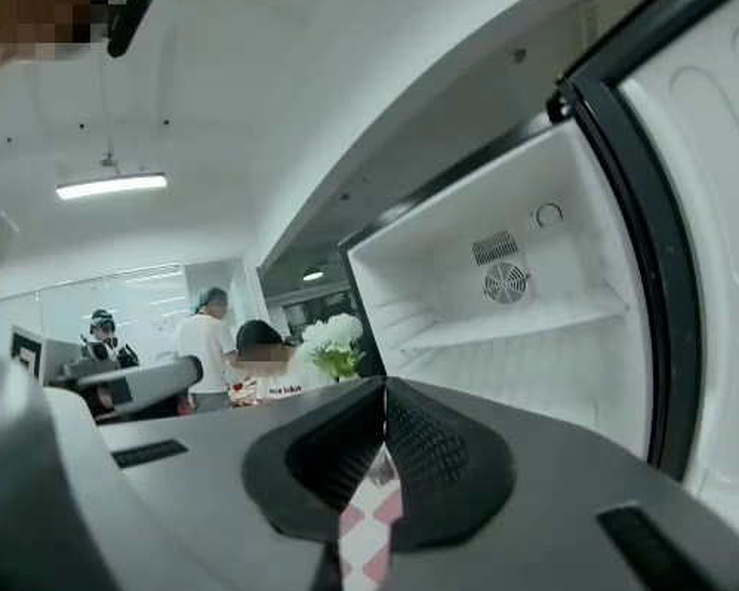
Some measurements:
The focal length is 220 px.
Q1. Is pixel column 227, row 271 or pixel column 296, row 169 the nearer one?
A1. pixel column 296, row 169

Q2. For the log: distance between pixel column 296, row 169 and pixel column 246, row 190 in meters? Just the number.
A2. 1.87

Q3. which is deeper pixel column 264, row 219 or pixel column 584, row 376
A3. pixel column 264, row 219

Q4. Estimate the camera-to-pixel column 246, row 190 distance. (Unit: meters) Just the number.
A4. 3.22

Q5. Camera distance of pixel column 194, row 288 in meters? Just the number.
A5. 2.98

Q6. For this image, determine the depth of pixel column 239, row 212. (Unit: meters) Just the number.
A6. 3.22

